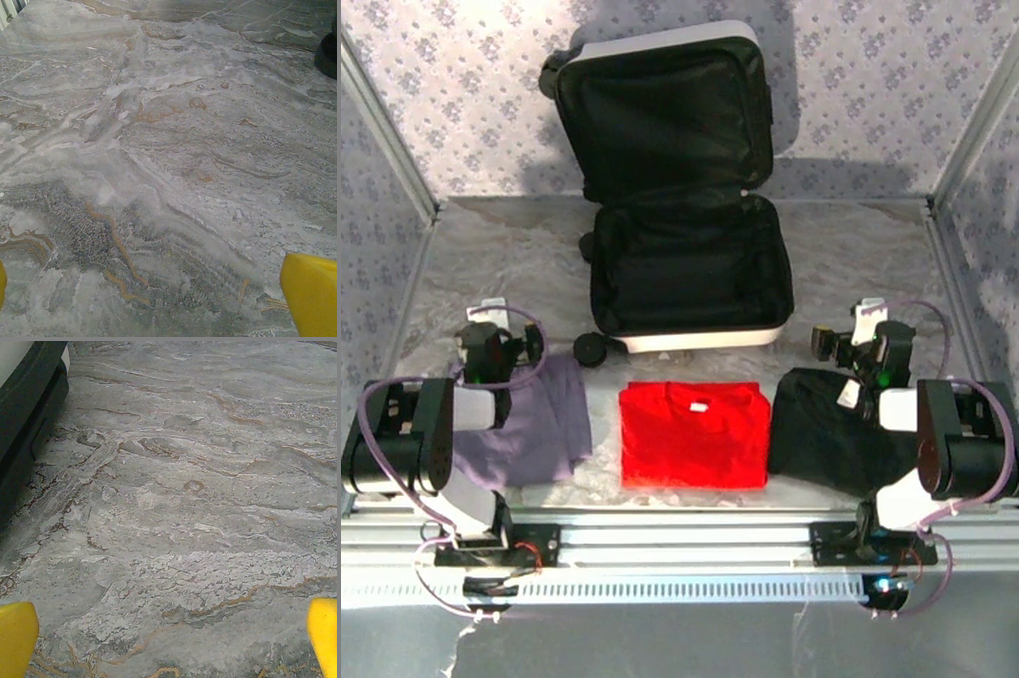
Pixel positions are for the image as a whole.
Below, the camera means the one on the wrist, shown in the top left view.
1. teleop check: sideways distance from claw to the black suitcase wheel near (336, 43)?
Best guess: 15.7 cm right.
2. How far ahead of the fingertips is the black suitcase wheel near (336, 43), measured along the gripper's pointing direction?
Close to 17.4 cm.
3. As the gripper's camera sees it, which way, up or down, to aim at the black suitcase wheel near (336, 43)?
It's up.
